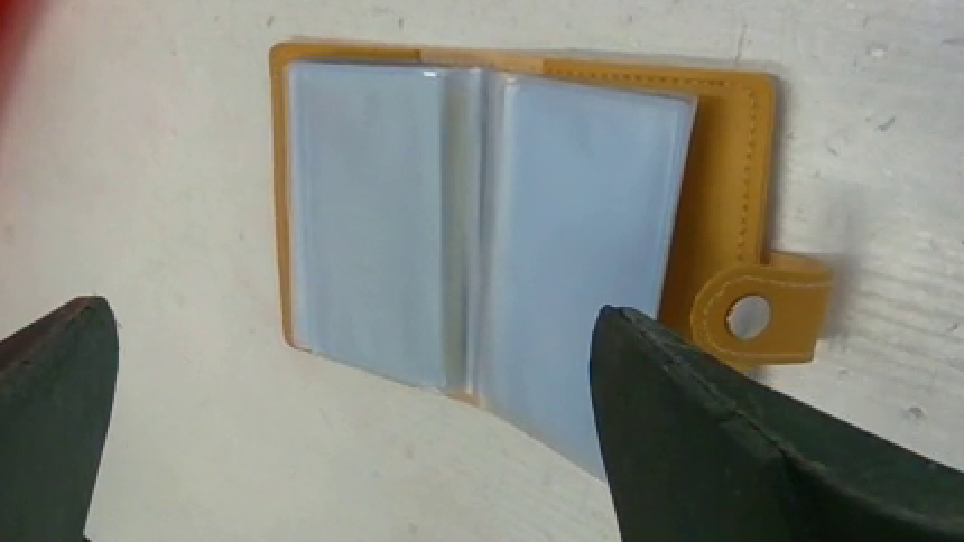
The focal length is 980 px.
the small tan strap left/right of gripper = right
remaining gripper advance to the small tan strap = 40 mm
